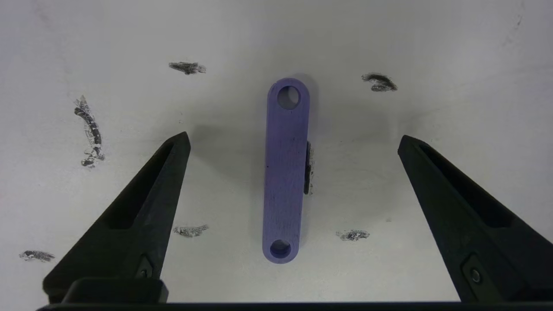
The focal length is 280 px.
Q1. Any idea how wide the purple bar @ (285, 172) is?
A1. 19 millimetres wide.

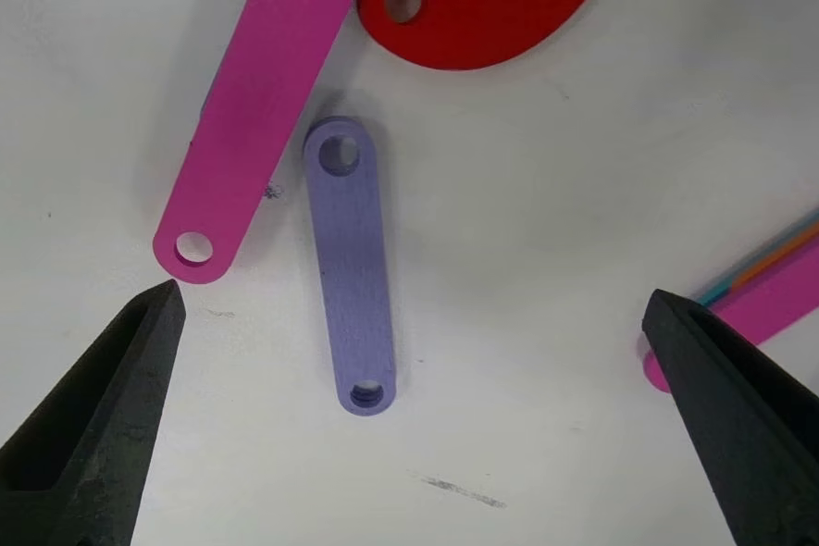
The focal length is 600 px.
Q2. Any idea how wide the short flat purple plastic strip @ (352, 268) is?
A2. 18 millimetres wide.

